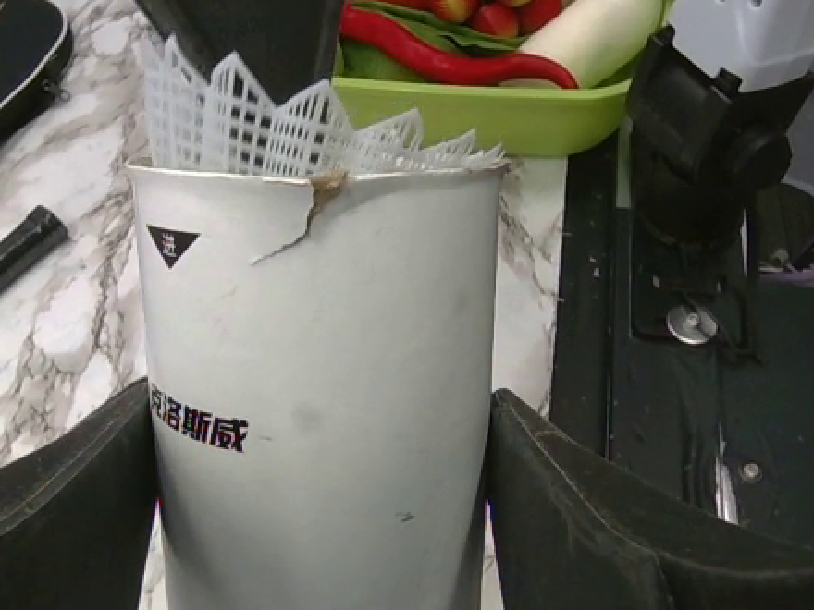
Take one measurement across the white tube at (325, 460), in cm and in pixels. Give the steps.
True size ≈ 5.6 cm
Endpoints: (157, 458), (481, 463)
Size in the image = sqrt((481 - 157)^2 + (463 - 458)^2) = 324 px
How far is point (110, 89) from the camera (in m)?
0.65
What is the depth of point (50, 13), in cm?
68.8
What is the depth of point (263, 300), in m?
0.10
